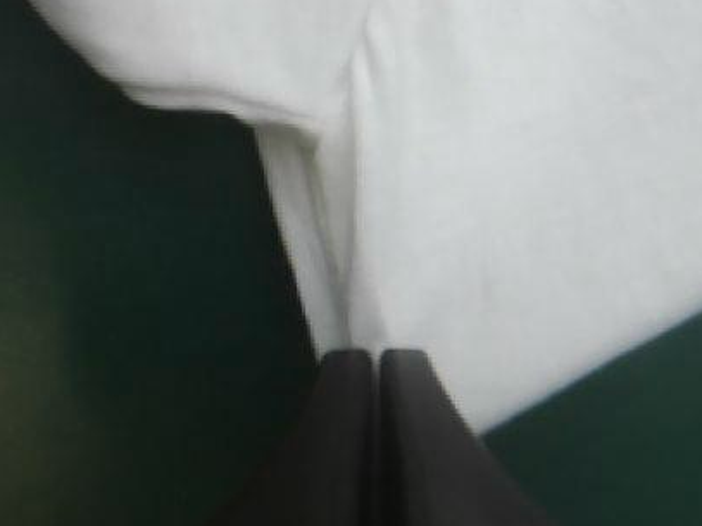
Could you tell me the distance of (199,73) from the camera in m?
0.116

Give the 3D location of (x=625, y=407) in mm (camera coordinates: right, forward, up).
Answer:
(49, 155, -26)

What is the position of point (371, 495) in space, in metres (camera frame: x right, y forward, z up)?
(0.003, 0.107, -0.028)

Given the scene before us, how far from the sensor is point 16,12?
136 millimetres

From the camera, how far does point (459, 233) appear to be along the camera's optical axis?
13.8 centimetres

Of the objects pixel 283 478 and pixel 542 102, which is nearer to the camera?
pixel 283 478

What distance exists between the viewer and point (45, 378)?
145mm

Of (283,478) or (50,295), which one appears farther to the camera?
(50,295)

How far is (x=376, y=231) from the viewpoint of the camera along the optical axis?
13.2 centimetres

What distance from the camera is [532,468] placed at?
0.509 ft

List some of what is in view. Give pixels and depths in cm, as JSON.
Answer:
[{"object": "T-shirt", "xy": [606, 126], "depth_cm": 14.2}]

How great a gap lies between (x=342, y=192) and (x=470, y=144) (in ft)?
0.076

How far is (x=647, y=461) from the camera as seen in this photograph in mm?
157

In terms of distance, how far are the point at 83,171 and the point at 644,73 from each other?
95mm

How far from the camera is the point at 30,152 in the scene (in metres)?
0.139

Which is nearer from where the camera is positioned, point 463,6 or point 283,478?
point 283,478

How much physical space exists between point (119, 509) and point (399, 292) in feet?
0.199

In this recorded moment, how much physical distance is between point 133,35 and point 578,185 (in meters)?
0.076
